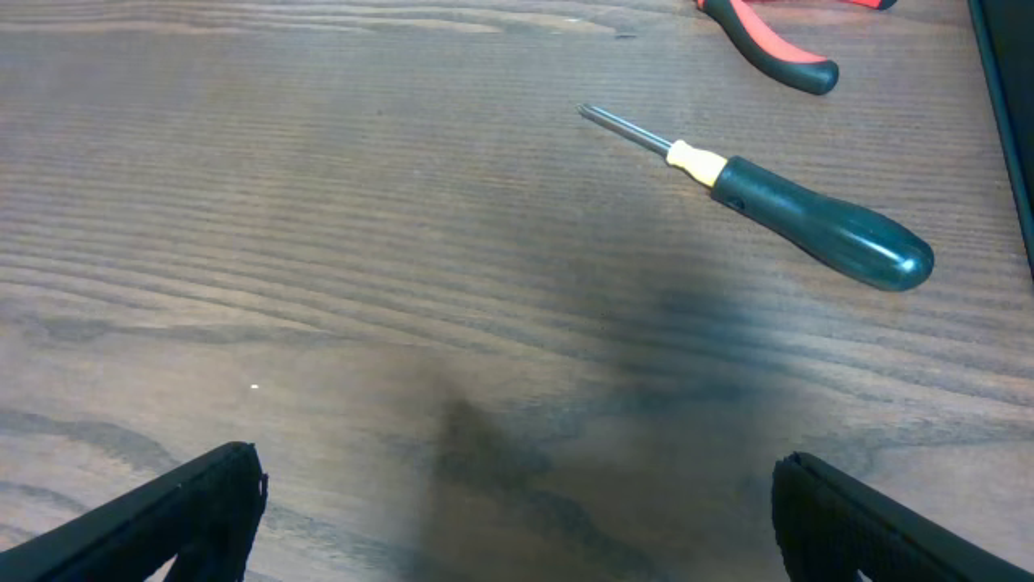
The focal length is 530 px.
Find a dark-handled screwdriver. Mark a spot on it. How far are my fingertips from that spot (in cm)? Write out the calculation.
Where the fingertips would meet: pixel (515, 478), depth ≈ 9.5 cm
Dark-handled screwdriver: pixel (845, 233), depth ≈ 18.0 cm
Ahead = object depth − fingertip depth = 18.0 − 9.5 = 8.5 cm
Right of the fingertips ≈ 11.3 cm
Down from the fingertips ≈ -5.4 cm
Total distance = √(ahead² + right² + down²) = √(8.5² + 11.3² + (-5.4)²) = 15.1 cm
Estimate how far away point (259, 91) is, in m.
0.28
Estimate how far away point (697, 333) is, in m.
0.19
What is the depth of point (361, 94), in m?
0.27
